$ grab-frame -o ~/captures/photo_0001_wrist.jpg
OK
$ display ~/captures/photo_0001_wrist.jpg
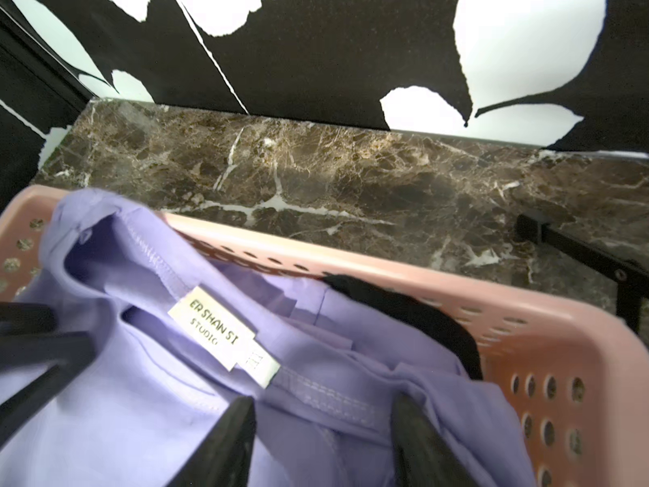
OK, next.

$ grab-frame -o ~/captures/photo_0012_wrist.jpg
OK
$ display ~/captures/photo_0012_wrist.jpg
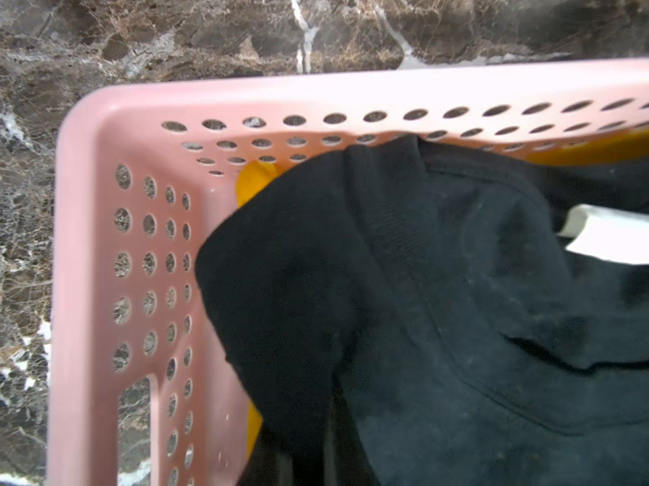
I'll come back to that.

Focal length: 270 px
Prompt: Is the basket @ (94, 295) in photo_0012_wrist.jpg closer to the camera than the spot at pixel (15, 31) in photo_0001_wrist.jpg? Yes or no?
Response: Yes

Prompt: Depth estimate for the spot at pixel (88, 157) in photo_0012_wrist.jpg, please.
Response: 7.7 cm

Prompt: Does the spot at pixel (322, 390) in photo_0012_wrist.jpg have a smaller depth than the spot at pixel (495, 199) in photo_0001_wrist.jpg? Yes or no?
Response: Yes

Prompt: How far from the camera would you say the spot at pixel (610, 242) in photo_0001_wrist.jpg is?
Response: 16.6 cm

